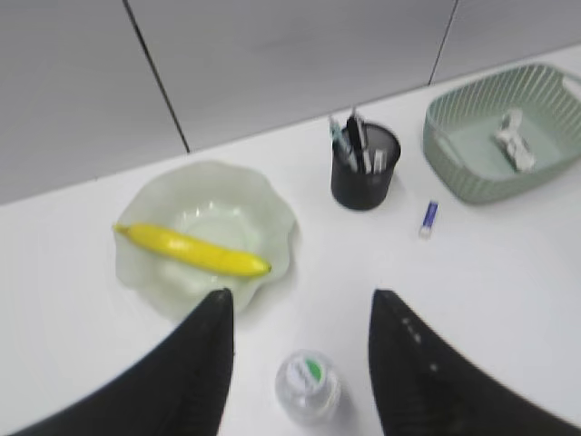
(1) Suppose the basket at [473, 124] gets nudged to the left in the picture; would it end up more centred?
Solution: yes
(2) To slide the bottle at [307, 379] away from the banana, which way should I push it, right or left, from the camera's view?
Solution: right
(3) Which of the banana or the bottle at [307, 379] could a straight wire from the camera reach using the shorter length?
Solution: the bottle
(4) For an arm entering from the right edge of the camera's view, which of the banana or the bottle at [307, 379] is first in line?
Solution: the bottle
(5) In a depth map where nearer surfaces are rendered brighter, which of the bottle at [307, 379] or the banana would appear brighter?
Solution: the bottle
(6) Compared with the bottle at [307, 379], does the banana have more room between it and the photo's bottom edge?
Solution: yes
